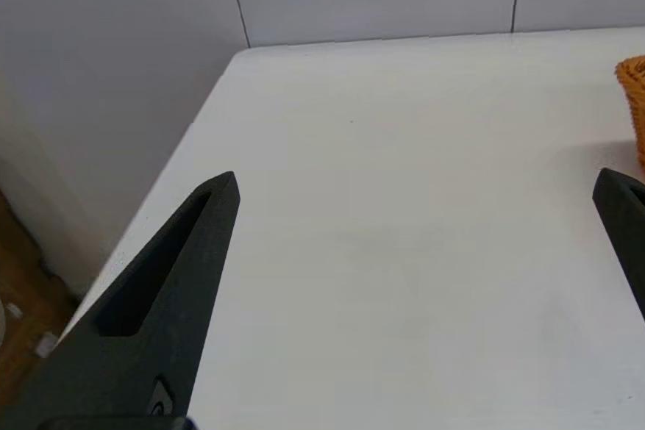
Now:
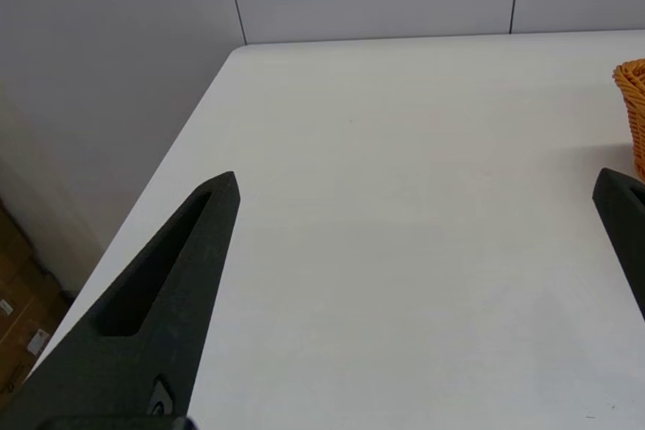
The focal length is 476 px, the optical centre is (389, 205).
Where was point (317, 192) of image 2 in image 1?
[319, 192]
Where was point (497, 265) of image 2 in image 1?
[499, 263]
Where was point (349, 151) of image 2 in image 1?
[351, 151]
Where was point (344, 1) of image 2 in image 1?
[345, 2]
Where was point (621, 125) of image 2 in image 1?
[624, 122]
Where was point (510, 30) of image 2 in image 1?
[512, 28]
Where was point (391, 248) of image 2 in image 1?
[393, 248]
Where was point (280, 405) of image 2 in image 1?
[283, 404]
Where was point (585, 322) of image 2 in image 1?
[587, 319]
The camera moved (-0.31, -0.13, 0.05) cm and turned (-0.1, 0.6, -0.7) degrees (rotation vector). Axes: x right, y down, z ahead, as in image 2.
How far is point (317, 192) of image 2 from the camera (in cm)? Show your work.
In image 1: (319, 192)
Lens distortion: small
Corrected for the turn = (319, 192) rotated by (0.1, -0.6, 0.7) degrees = (314, 190)
Shift in x = 314 - 317 = -3 px, too small to triangulate
Depth ≈ 44.1 cm
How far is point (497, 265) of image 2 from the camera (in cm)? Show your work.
In image 1: (499, 263)
Lens distortion: small
Corrected for the turn = (499, 263) rotated by (0.1, -0.6, 0.7) degrees = (493, 263)
Shift in x = 493 - 497 = -4 px, too small to triangulate
Depth ≈ 37.1 cm
